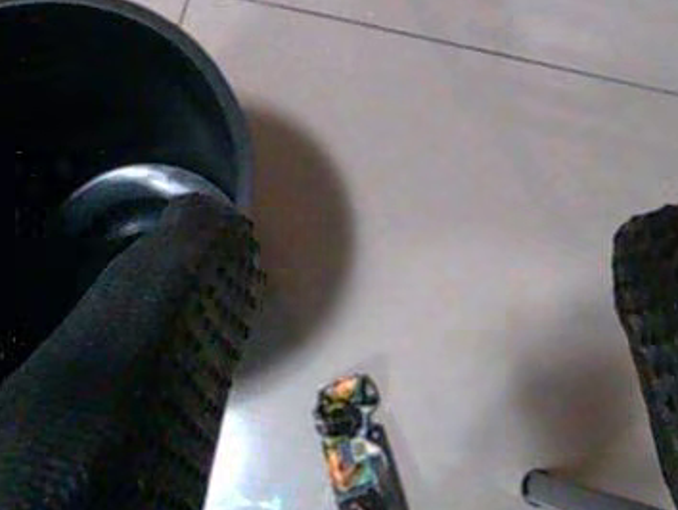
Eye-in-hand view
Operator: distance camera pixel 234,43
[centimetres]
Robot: Looks like 74.2 centimetres.
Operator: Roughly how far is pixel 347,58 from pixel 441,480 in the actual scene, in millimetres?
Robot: It comes to 391 millimetres.
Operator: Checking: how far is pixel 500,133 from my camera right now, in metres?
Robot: It's about 0.718 metres away.
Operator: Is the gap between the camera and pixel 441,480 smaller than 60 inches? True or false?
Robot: true
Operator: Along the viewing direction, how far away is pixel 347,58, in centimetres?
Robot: Pixel 347,58 sits about 73.7 centimetres away.
